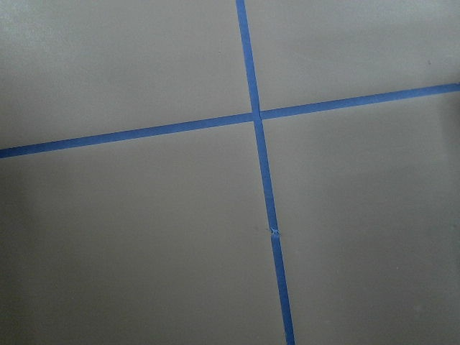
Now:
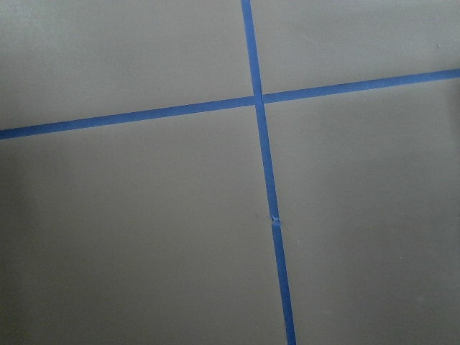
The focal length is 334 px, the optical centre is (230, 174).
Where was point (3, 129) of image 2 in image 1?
[12, 147]
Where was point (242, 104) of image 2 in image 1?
[241, 120]
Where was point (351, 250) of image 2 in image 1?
[349, 261]
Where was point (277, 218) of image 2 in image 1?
[276, 230]
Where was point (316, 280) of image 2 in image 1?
[315, 291]
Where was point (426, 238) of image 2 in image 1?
[422, 249]
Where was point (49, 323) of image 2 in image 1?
[56, 335]
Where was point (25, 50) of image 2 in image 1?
[33, 71]
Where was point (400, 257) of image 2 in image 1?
[397, 267]
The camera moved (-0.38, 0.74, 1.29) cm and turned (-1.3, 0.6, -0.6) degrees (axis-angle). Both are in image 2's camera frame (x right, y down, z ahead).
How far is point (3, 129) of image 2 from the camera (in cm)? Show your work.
Same point in image 1: (12, 147)
Lens distortion: small
Without the rotation = (12, 147) rotated by (1.3, -0.6, 0.6) degrees = (7, 137)
Shift in y = 137 - 129 = 8 px, too small to triangulate
Depth ≈ 36.4 cm
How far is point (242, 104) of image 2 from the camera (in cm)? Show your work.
Same point in image 1: (241, 120)
Lens distortion: small
Without the rotation = (241, 120) rotated by (1.3, -0.6, 0.6) degrees = (238, 112)
Shift in y = 112 - 104 = 8 px, too small to triangulate
Depth ≈ 36.9 cm
